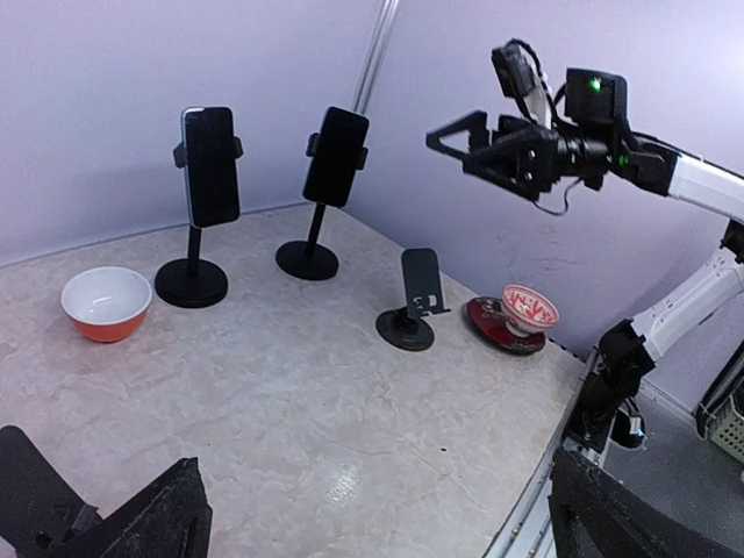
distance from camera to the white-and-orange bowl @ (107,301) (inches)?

17.9 inches

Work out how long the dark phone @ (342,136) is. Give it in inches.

5.7 inches

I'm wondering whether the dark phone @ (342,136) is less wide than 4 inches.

yes

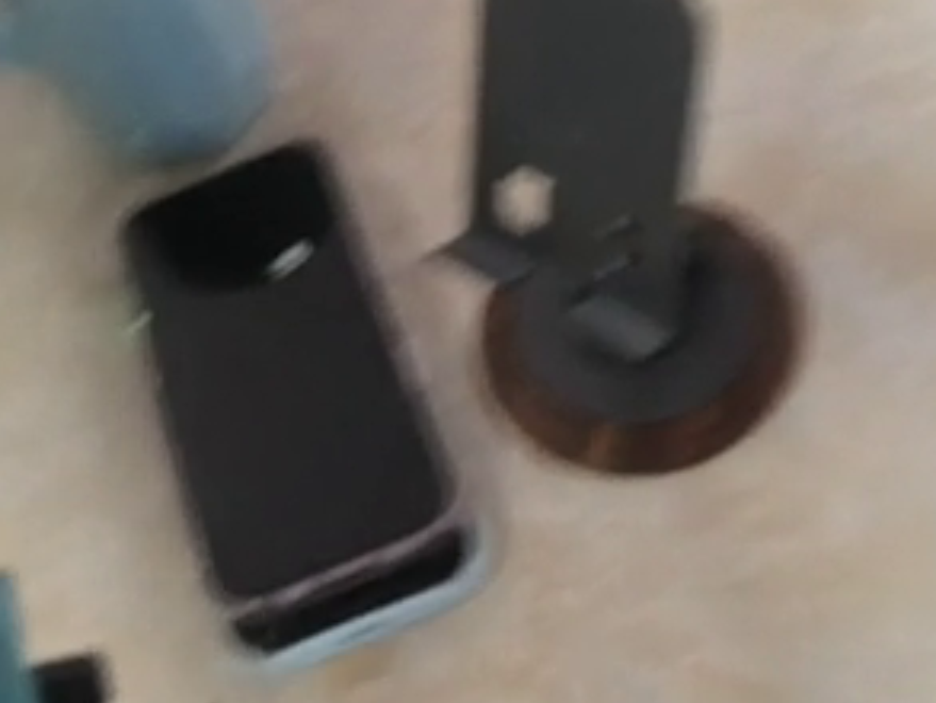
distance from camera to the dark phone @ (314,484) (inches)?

17.1 inches

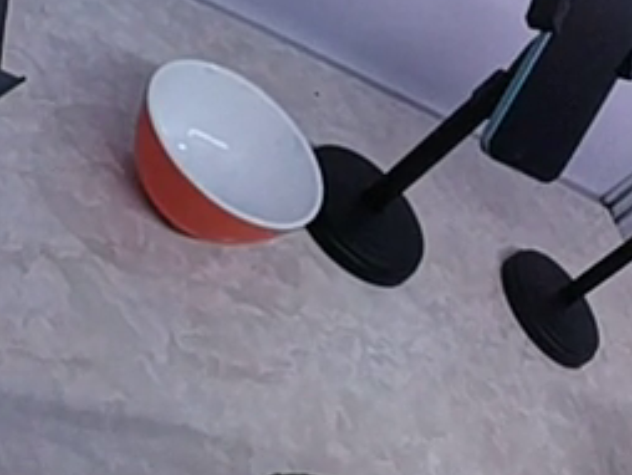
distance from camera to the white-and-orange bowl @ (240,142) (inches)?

20.6 inches

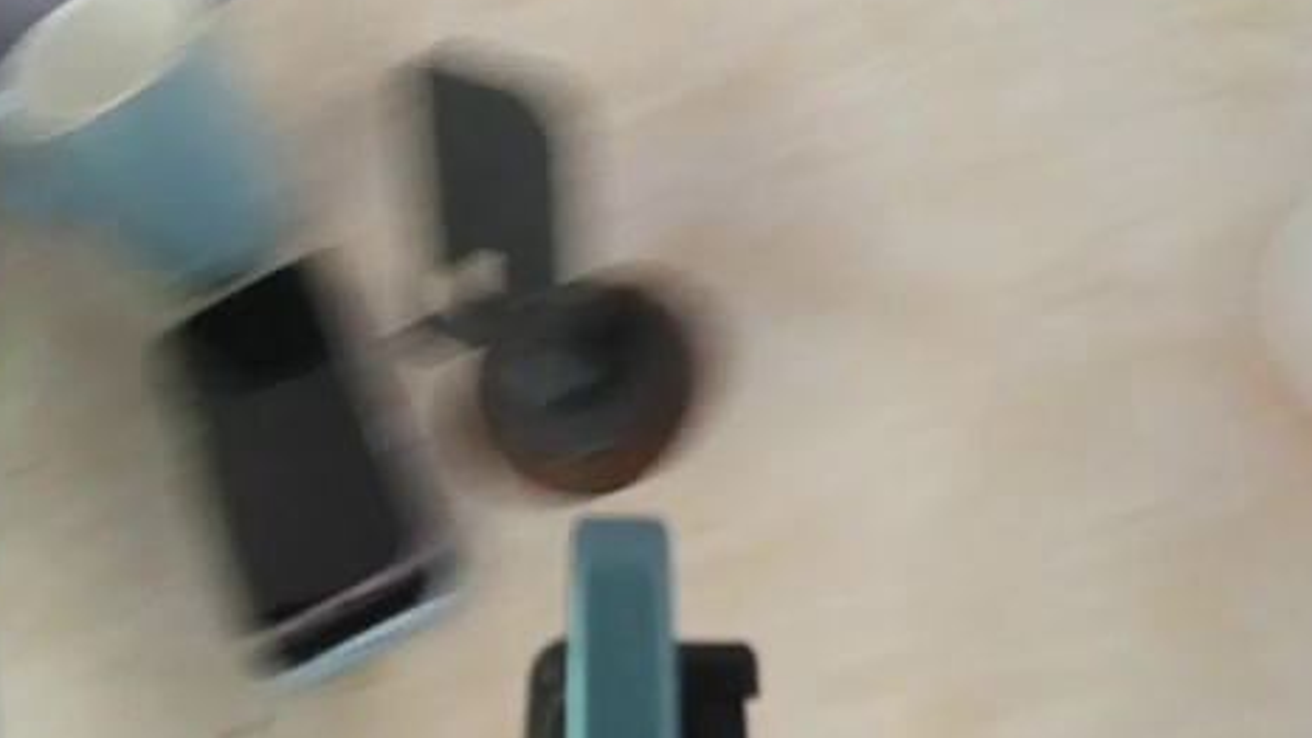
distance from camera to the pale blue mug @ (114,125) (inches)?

19.3 inches

